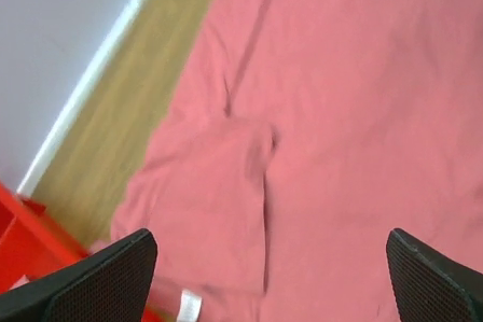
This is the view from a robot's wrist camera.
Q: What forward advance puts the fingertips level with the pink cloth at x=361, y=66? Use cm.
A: Approx. 31.4 centimeters.
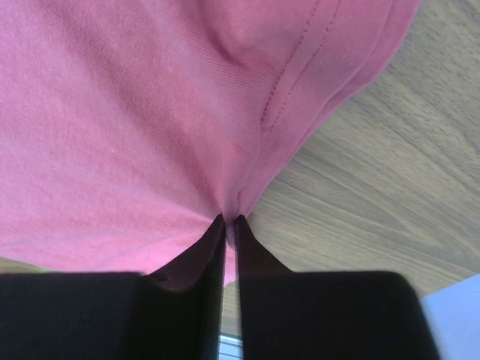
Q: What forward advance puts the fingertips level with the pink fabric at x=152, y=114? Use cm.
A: Approx. 1.2 centimeters.
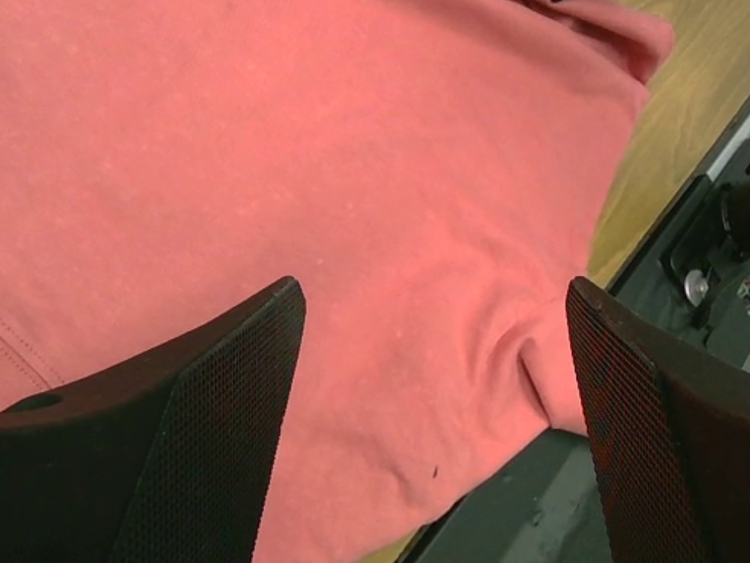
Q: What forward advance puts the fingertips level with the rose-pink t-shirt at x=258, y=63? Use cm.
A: Approx. 16.7 centimeters.
